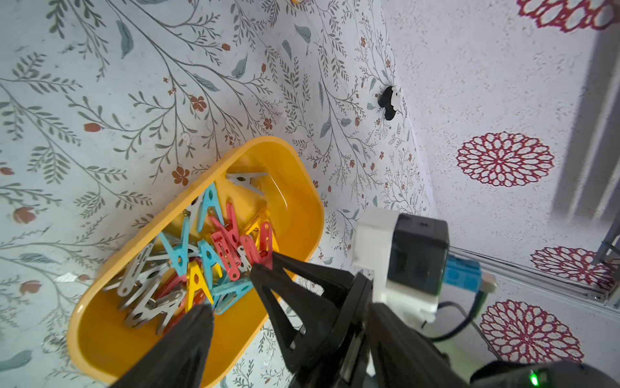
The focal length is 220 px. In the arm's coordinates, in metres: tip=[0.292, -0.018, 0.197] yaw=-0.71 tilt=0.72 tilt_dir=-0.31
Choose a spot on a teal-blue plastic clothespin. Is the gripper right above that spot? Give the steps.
Teal-blue plastic clothespin: pixel (210, 199)
Going straight down, the gripper lands at: (188, 214)
Error right in the picture: about 0.024 m
Error up in the picture: about 0.011 m
Picture right, in the arm's axes = (cos(yaw), sin(yaw)) = (cos(-0.71), sin(-0.71)) = (0.758, -0.652)
Picture up, in the arm's axes = (-sin(yaw), cos(yaw)) = (0.652, 0.758)
Move = error right * picture right + error up * picture up = 0.024 * (0.758, -0.652) + 0.011 * (0.652, 0.758) = (0.025, -0.007) m
New position = tip + move = (0.292, -0.018) + (0.025, -0.007) = (0.317, -0.025) m
Length of the move = sqrt(0.025^2 + (-0.007)^2) = 0.026 m
Lined up (within 0.02 m)? 0.026 >= 0.02, so no
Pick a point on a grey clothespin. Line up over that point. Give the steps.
Grey clothespin: pixel (242, 179)
Going straight down, the gripper lands at: (188, 214)
Error right in the picture: about 0.064 m
Error up in the picture: about 0.029 m
Picture right, in the arm's axes = (cos(yaw), sin(yaw)) = (cos(-0.71), sin(-0.71)) = (0.758, -0.652)
Picture up, in the arm's axes = (-sin(yaw), cos(yaw)) = (0.652, 0.758)
Move = error right * picture right + error up * picture up = 0.064 * (0.758, -0.652) + 0.029 * (0.652, 0.758) = (0.067, -0.020) m
New position = tip + move = (0.292, -0.018) + (0.067, -0.020) = (0.359, -0.038) m
Length of the move = sqrt(0.067^2 + (-0.020)^2) = 0.070 m
Lined up to begin with (within 0.02 m)? 0.070 >= 0.02, so no
